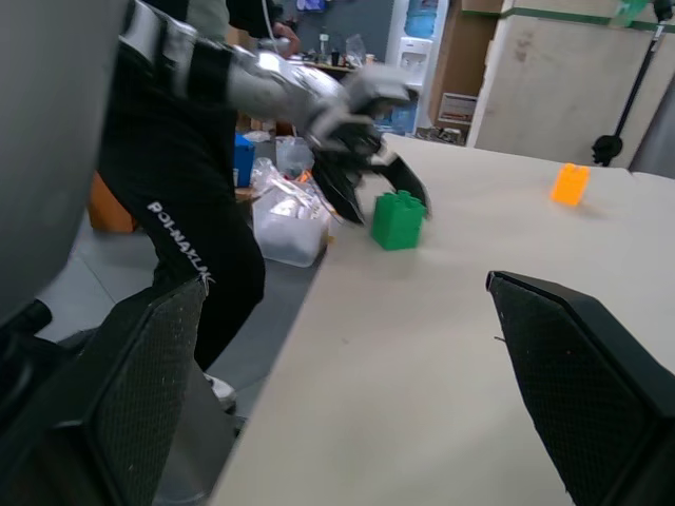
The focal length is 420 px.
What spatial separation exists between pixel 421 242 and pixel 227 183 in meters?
0.401

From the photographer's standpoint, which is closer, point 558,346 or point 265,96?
point 558,346

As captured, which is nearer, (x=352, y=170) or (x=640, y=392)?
(x=640, y=392)

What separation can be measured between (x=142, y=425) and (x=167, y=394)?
0.010m

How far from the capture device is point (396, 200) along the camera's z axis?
340 mm

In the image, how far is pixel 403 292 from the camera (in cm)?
30.9

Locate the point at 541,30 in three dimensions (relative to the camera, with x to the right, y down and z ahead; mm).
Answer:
(526, -557, 1034)

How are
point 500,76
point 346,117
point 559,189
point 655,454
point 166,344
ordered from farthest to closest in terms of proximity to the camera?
point 500,76, point 559,189, point 346,117, point 166,344, point 655,454

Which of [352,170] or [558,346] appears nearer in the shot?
[558,346]

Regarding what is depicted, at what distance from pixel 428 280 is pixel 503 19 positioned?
108.7 centimetres

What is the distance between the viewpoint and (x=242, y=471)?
17.4 centimetres

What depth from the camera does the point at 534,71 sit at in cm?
108.1

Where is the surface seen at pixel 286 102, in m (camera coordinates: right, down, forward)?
(-0.042, -0.137, 0.382)

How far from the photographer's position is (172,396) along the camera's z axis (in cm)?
7.9

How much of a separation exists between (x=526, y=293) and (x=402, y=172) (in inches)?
13.35

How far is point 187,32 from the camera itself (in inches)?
14.21

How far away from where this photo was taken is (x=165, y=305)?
0.258ft

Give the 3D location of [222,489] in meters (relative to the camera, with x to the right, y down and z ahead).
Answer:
(-0.044, 0.096, 0.166)

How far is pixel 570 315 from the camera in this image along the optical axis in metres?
0.074

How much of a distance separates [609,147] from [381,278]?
103.8cm

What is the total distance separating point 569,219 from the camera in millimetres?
468

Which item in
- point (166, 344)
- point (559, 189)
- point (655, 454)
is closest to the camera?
point (655, 454)
